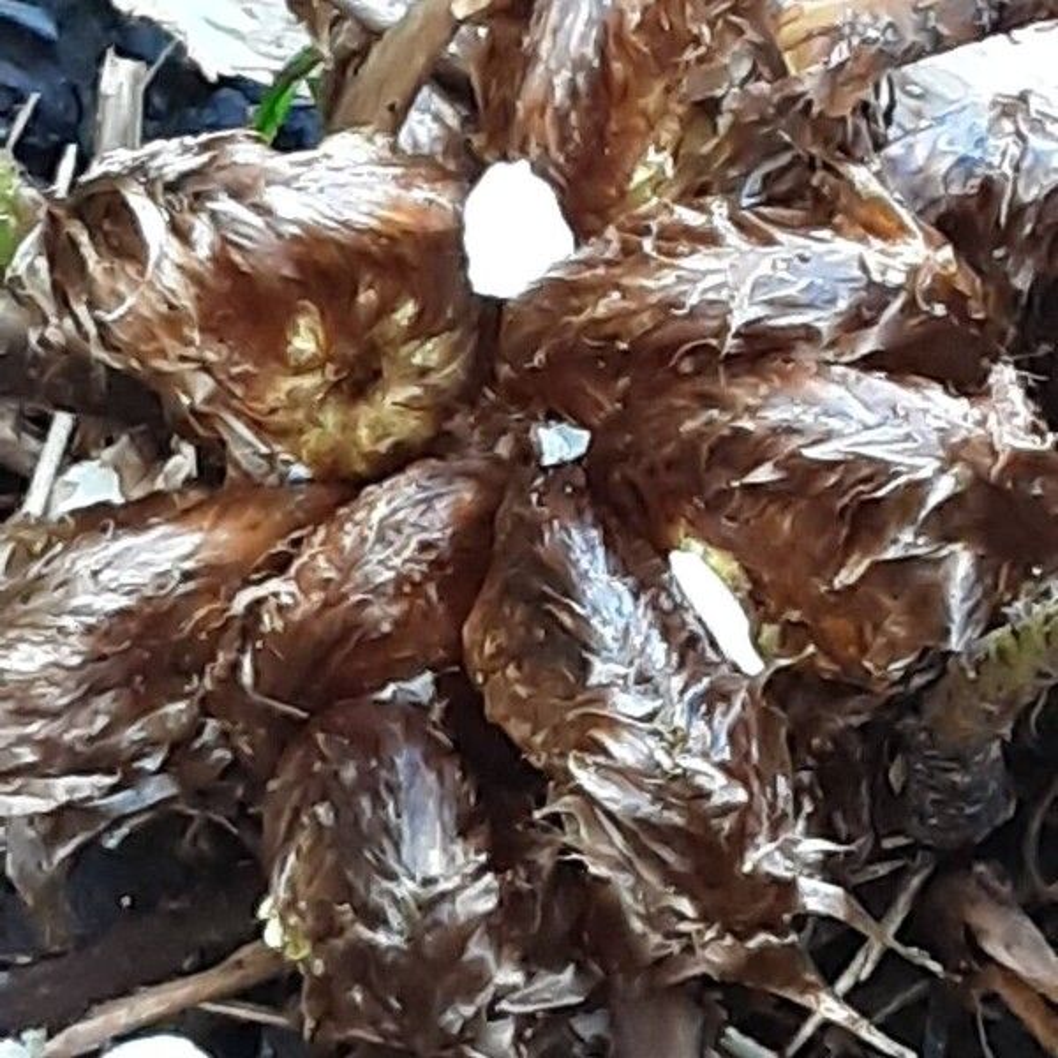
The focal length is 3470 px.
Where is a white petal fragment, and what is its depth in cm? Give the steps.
Position in the image: (512, 230)
Opposite edges: (505, 297), (519, 163)
Size in the image = sqrt((519 - 505)^2 + (297 - 163)^2) = 135 px
Real size: about 1.3 cm
Distance from the camera = focal length * real size / size in the image = 3470 * 1.3 / 135 = 33.4 cm
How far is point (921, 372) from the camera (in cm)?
33.6
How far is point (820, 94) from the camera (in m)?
0.344
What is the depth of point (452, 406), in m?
0.343
